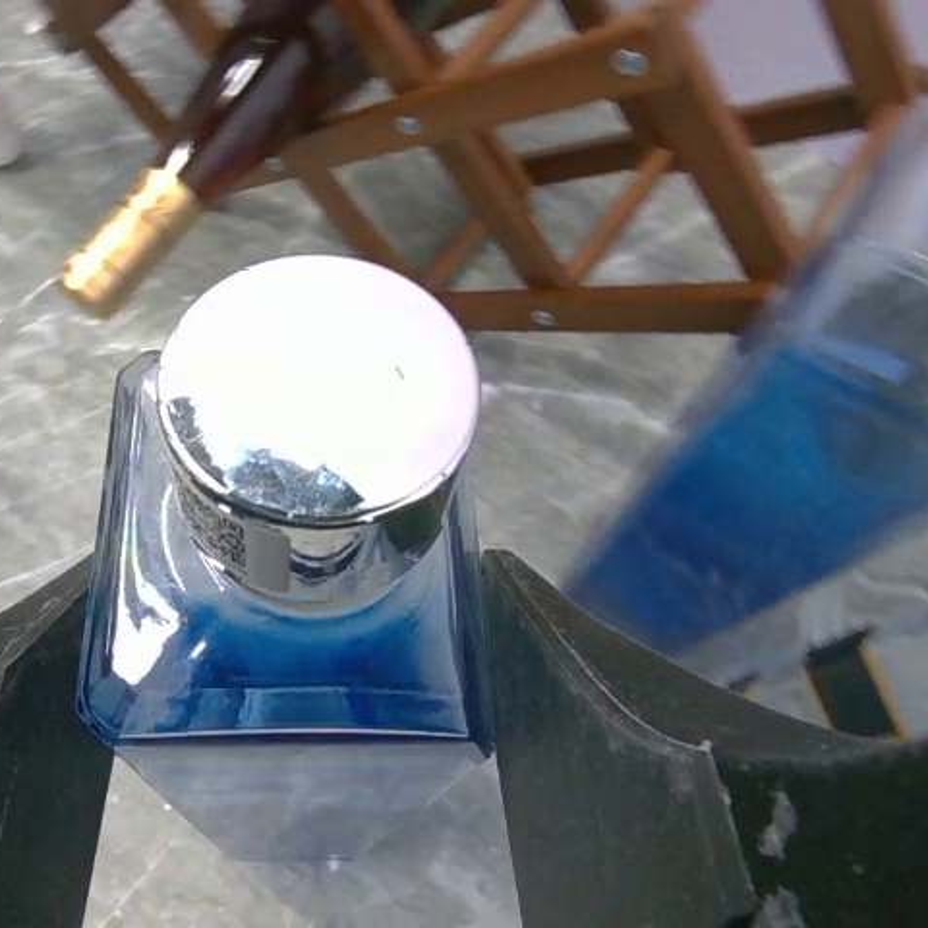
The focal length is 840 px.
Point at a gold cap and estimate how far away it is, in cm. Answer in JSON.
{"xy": [159, 211], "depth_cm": 34.4}
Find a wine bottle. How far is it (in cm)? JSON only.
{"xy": [289, 66], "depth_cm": 35.7}
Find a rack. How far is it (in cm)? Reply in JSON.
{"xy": [631, 57], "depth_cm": 24.8}
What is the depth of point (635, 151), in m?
0.43
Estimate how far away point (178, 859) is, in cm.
37.2
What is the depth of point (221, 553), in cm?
10.1
